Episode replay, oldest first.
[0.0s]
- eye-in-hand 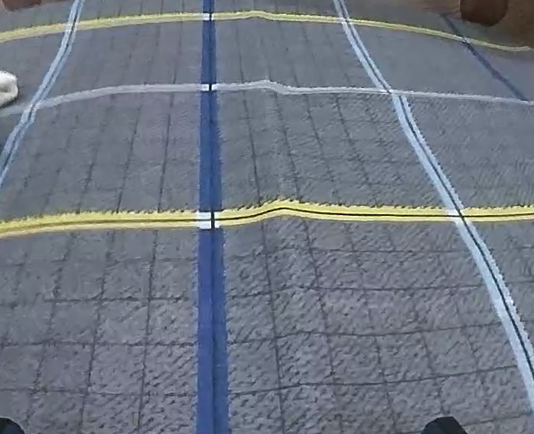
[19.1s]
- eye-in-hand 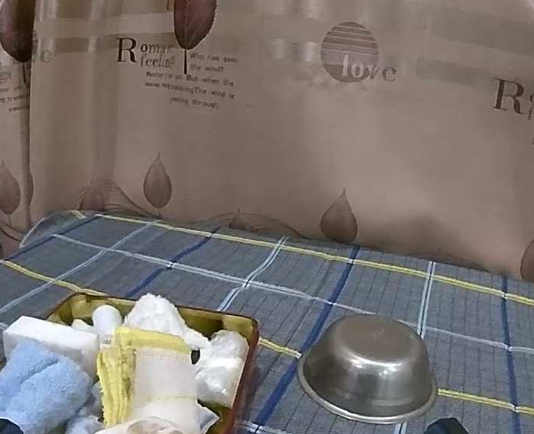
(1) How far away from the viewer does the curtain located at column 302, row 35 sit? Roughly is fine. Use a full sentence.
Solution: The photo places the curtain located at column 302, row 35 at a depth of 56cm.
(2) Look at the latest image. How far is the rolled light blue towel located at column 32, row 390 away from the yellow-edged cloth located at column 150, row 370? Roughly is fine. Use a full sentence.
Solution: The distance of the rolled light blue towel located at column 32, row 390 from the yellow-edged cloth located at column 150, row 370 is about 7cm.
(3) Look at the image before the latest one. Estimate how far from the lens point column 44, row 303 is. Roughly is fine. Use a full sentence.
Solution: Looking through the camera, point column 44, row 303 is about 14cm away.
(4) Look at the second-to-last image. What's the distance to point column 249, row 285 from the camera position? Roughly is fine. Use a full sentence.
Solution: Seen from the camera, point column 249, row 285 lies at a depth of 15cm.
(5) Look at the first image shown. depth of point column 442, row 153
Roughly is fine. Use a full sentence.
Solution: Along the camera's viewing axis, point column 442, row 153 is 22cm out.
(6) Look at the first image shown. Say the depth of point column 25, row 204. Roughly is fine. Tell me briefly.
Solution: Point column 25, row 204 sits 18cm from the camera.
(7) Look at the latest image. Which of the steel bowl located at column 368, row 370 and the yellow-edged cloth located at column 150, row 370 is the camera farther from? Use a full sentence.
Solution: Between the steel bowl located at column 368, row 370 and the yellow-edged cloth located at column 150, row 370, the greater distance from the camera belongs to the steel bowl.
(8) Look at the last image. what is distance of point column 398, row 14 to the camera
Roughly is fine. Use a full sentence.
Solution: By my estimate, point column 398, row 14 is 53cm from the camera.
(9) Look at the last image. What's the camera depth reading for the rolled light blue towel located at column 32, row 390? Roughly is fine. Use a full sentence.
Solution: The z-distance from the camera to the rolled light blue towel located at column 32, row 390 is 24cm.
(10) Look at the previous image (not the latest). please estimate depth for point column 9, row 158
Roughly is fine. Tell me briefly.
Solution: Point column 9, row 158 appears at a camera distance of 21cm.
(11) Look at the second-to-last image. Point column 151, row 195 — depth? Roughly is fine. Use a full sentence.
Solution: Looking through the camera, point column 151, row 195 is about 19cm away.
